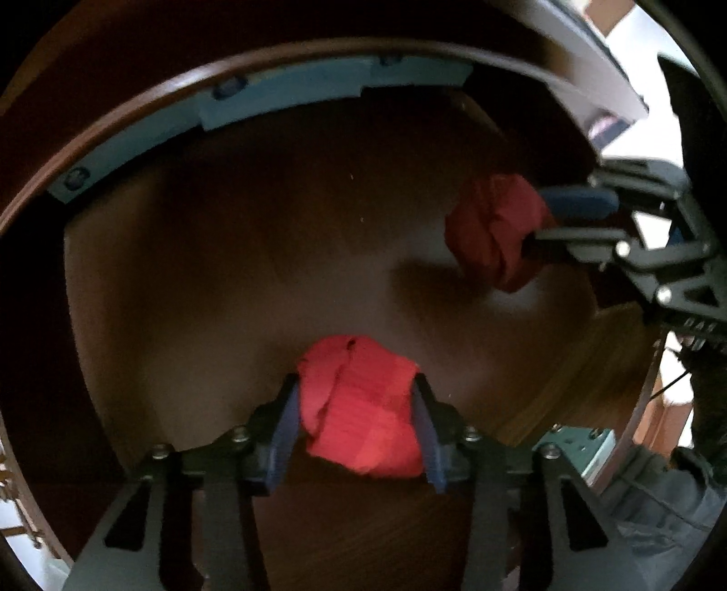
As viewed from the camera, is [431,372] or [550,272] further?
[550,272]

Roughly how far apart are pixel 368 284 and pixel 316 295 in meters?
0.028

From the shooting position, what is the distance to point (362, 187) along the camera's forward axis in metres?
0.154

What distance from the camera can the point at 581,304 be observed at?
17.9 centimetres

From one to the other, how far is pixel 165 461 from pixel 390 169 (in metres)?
0.187

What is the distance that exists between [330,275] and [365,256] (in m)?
0.022

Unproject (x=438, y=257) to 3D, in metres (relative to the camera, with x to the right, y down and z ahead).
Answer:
(0.046, -0.033, 0.156)

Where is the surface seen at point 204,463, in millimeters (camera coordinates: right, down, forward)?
(-46, 45, 66)

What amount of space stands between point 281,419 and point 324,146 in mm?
158

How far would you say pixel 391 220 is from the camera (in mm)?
154

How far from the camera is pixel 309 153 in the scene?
15.2 cm

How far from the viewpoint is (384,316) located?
143 mm

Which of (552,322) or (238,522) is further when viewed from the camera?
(552,322)

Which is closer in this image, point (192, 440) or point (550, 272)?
point (192, 440)

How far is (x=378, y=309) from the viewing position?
0.468 ft

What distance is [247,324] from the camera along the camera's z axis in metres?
0.128

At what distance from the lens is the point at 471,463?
6.4 centimetres
